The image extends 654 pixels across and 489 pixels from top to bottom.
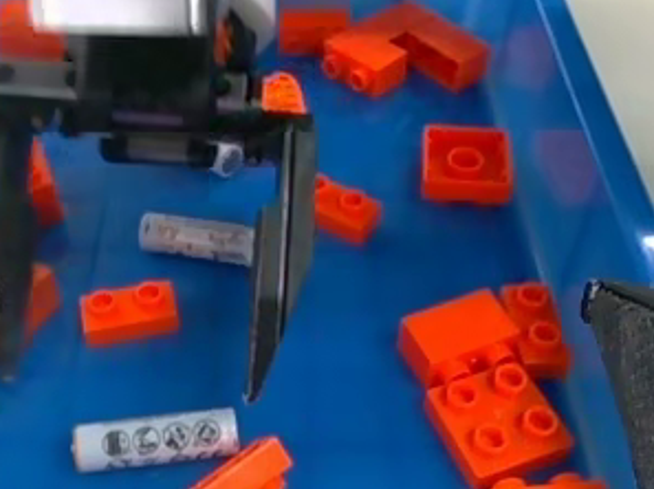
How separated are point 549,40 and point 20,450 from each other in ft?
0.69

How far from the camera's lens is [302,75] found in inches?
14.09

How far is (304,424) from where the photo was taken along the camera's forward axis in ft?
0.82

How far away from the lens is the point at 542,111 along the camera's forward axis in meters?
0.30

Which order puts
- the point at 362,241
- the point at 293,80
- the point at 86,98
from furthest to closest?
1. the point at 293,80
2. the point at 362,241
3. the point at 86,98

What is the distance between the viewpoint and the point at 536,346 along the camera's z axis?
0.851 feet

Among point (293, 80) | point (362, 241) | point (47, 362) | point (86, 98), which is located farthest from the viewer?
point (293, 80)

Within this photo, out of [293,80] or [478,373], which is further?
[293,80]

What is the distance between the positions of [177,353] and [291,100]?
113 millimetres

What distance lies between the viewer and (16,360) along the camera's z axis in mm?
254

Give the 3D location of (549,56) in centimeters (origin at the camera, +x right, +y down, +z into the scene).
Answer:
(7.2, -6.1, 29.5)

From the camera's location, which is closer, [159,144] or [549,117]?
[159,144]

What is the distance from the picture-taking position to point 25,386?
0.25 meters

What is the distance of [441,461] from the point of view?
24.4 centimetres

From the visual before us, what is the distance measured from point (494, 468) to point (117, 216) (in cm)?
15.3

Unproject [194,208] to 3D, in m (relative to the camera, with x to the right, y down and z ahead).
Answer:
(-0.048, -0.013, 0.307)

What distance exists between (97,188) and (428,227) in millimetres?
120

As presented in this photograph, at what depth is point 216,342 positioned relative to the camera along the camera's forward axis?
0.27m

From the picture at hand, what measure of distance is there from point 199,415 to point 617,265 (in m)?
0.12

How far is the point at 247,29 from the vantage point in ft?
0.85

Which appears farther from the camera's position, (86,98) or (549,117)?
(549,117)

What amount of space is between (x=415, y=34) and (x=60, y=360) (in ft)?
0.64

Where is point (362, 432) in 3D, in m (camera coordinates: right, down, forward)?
(0.009, 0.054, 0.249)
